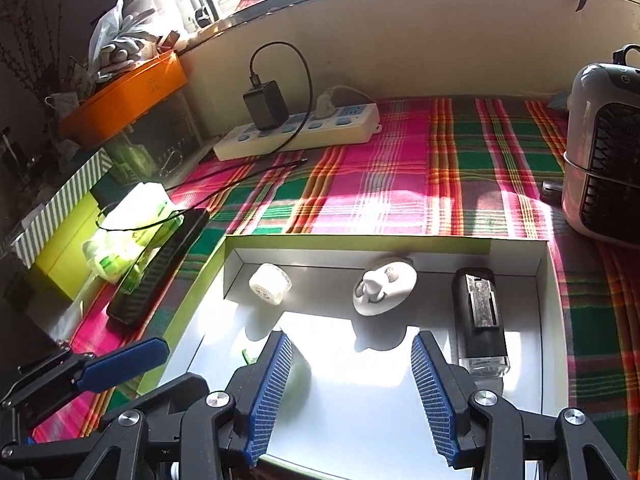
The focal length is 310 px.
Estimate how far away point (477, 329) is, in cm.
15.4
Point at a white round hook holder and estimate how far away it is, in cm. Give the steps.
Position in the image: (385, 288)
Endpoints: (353, 301), (416, 275)
Span in the image = sqrt((416 - 353)^2 + (301 - 275)^2) = 68 px
Physical span: about 4.4 cm
Distance from the camera = focal length * physical span / span in the image = 310 * 4.4 / 68 = 20.1 cm
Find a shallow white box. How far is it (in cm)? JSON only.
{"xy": [550, 325], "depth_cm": 14.6}
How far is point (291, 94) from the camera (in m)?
0.478
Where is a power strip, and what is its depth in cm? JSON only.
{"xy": [299, 130], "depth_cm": 38.0}
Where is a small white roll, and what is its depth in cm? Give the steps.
Position in the image: (270, 282)
Endpoints: (254, 272), (285, 294)
Span in the image = sqrt((285 - 254)^2 + (294 - 272)^2) = 38 px
Physical span: about 2.7 cm
Distance from the camera = focal length * physical span / span in the image = 310 * 2.7 / 38 = 22.0 cm
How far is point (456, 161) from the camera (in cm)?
30.0
